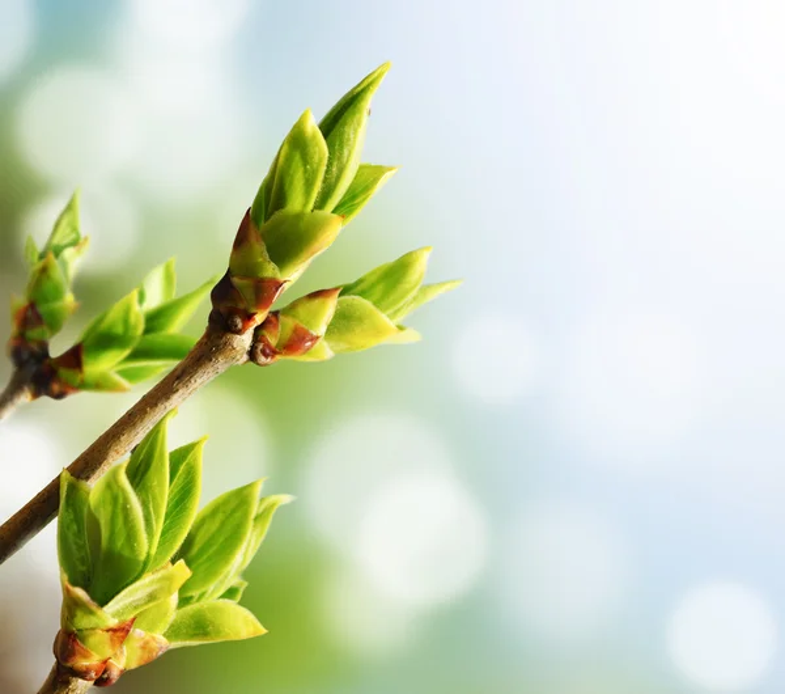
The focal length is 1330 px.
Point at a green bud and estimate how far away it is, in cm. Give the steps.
Pixel: (144, 561)
Endpoints: (76, 676), (202, 440)
Apparent size = √((202 - 76)² + (676 - 440)²) = 268 px
Actual size ≈ 2.3 cm
Depth = focal length × actual size / apparent size = 1330 × 2.3 / 268 = 11.4 cm
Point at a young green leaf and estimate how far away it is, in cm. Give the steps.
Pixel: (347, 138)
Endpoints: (323, 208), (385, 63)
Apparent size = √((385 - 323)² + (208 - 63)²) = 158 px
Actual size ≈ 1.4 cm
Depth = focal length × actual size / apparent size = 1330 × 1.4 / 158 = 11.8 cm
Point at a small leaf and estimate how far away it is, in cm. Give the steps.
Pixel: (152, 481)
Endpoints: (148, 567), (165, 415)
Apparent size = √((165 - 148)² + (567 - 415)²) = 153 px
Actual size ≈ 1.3 cm
Depth = focal length × actual size / apparent size = 1330 × 1.3 / 153 = 11.3 cm
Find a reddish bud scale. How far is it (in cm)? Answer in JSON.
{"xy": [92, 660], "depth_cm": 11.1}
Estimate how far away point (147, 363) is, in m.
0.15
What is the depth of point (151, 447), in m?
0.11
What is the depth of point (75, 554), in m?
0.11
